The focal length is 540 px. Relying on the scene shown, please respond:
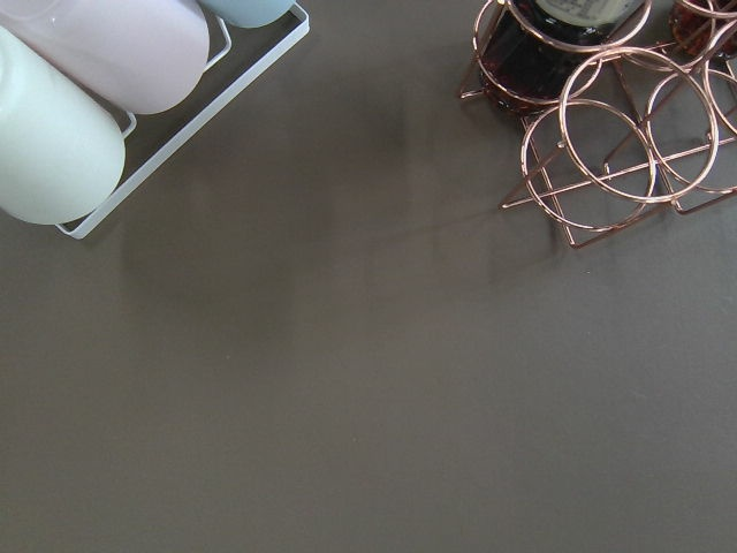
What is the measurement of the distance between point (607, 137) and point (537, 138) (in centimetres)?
5.5

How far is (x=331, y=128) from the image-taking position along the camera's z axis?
394mm

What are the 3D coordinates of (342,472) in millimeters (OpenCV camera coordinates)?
(-17, 127, 352)

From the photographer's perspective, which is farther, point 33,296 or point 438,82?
point 438,82

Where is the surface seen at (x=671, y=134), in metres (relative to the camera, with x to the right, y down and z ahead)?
(0.234, -0.112, 0.412)

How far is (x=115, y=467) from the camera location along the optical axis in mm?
342

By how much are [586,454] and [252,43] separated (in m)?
0.378

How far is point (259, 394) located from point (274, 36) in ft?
0.857

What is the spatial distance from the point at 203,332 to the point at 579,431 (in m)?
0.266

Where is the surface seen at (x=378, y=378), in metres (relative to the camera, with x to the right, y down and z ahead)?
(0.006, 0.067, 0.365)

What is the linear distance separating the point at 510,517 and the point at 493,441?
50 millimetres

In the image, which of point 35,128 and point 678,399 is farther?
point 678,399

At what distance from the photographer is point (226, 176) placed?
381mm

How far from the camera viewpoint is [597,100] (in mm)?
413

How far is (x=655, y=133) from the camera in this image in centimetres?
41.1

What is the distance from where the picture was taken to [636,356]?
38.1cm

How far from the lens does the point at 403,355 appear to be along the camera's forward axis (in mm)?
369

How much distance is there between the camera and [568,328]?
38.1cm

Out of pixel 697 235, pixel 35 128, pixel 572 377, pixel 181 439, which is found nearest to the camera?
pixel 35 128

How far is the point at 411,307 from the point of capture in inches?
14.78

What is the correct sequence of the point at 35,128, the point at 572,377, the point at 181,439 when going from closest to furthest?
the point at 35,128 → the point at 181,439 → the point at 572,377

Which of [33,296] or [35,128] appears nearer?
[35,128]

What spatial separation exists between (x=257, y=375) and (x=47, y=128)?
19.0cm
